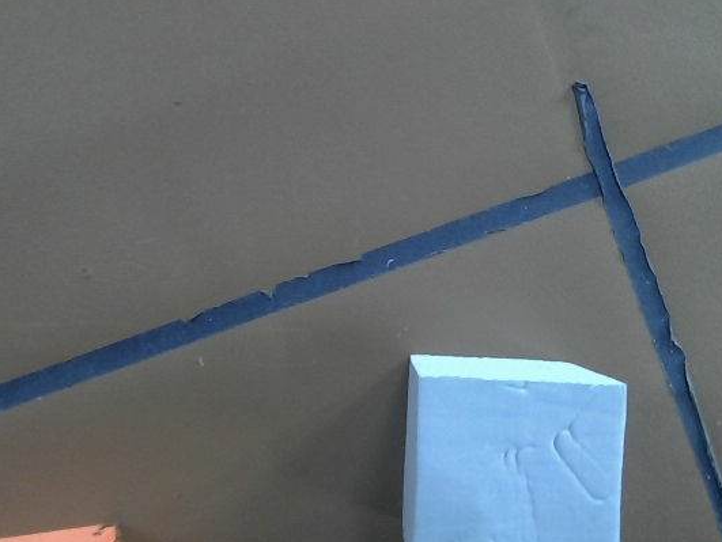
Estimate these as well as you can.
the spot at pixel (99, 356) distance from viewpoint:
240 millimeters
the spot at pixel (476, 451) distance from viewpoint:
176 millimeters
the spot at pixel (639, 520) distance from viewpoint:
232 millimeters
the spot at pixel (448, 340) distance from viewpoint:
236 millimeters
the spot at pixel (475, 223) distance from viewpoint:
237 millimeters
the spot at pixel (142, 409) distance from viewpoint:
239 millimeters
